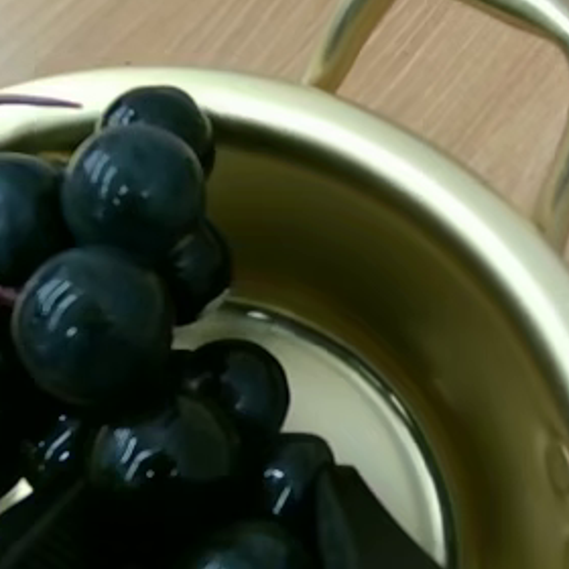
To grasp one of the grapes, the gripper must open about 20 mm.
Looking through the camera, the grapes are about 97 mm away.
